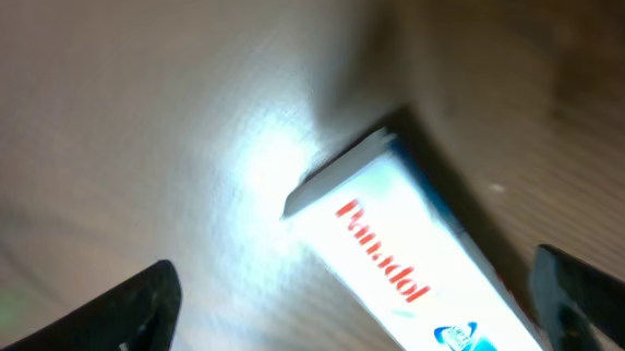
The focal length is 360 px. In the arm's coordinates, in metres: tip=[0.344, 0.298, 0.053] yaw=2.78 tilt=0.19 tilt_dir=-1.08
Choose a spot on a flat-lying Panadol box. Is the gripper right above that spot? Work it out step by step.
Flat-lying Panadol box: at (369, 215)
Spot straight below the gripper: (361, 215)
Offset right in the image ≈ 0.003 m
Offset up in the image ≈ 0.000 m
Image right, in the arm's axes = (cos(yaw), sin(yaw)) = (cos(2.78), sin(2.78)) = (-0.935, 0.354)
Image up, in the arm's axes = (-sin(yaw), cos(yaw)) = (-0.354, -0.935)
Move = offset right × image right + offset up × image up = 0.003 × (-0.935, 0.354) + 0.000 × (-0.354, -0.935) = (-0.003, 0.001) m
Goal = tip + move = (0.344, 0.298) + (-0.003, 0.001) = (0.341, 0.299) m
Length of the move = √((-0.003)² + 0.001²) = 0.003 m
Lined up (within 0.02 m)? 0.003 < 0.02, so yes
